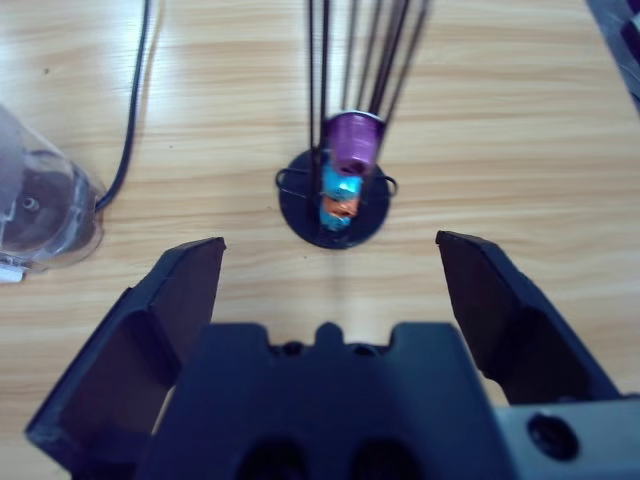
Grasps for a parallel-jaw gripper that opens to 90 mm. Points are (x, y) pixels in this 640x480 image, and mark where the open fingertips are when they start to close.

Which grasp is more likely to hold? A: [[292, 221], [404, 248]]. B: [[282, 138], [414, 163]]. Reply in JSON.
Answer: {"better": "B", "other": "misses"}

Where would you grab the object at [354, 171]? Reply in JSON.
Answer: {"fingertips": [[289, 139], [408, 159]]}

